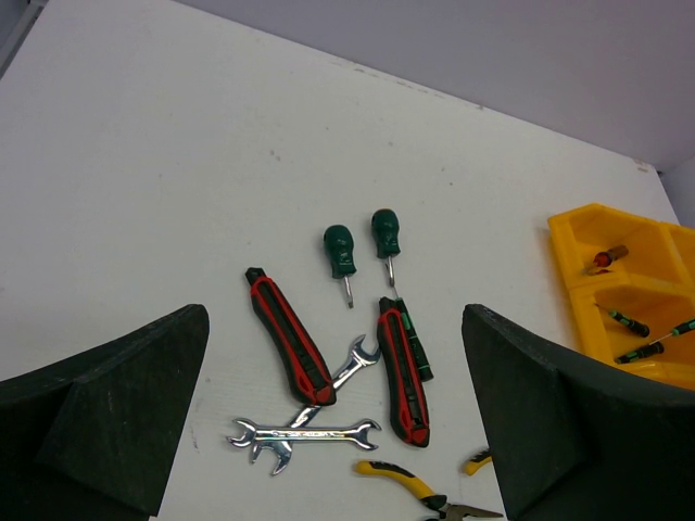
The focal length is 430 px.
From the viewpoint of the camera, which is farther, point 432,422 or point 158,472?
point 432,422

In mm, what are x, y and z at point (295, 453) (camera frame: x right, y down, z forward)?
(-49, 170, 385)

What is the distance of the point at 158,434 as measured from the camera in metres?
0.112

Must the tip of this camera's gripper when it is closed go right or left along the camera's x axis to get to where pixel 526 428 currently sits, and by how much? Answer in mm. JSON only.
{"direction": "right", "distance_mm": 46}

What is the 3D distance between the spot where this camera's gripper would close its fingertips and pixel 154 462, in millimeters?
70

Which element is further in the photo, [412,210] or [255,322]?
[412,210]

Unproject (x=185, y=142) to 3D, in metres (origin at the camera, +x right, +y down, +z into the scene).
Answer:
(-0.192, -0.144, 0.491)

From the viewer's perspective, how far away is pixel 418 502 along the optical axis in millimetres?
403

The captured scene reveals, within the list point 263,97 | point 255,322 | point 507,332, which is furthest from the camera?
point 263,97

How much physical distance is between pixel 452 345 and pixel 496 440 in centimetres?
39.3

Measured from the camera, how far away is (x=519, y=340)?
0.344 feet

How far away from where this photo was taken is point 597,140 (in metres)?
0.826

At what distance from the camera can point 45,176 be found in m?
0.414

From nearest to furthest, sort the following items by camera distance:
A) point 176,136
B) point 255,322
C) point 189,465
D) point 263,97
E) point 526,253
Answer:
point 189,465 < point 255,322 < point 176,136 < point 263,97 < point 526,253

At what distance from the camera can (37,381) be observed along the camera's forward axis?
0.080 meters

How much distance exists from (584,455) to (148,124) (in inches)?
20.89

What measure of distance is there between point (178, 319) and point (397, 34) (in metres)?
0.645

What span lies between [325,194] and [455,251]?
0.190 metres

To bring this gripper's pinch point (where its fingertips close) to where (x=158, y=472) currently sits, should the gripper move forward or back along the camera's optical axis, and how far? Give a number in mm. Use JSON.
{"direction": "back", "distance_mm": 37}

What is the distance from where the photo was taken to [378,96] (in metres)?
0.659

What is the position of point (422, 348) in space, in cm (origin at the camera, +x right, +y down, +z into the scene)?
(8.1, 9.1, 47.0)

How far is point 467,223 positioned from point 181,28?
1.562 feet

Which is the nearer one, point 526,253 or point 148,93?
point 148,93

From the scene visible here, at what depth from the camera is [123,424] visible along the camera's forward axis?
0.095 meters

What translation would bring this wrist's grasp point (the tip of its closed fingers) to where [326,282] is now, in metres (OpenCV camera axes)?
(-0.021, 0.002, 0.327)

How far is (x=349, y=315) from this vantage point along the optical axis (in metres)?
0.468

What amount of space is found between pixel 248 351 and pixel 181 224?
0.499 ft
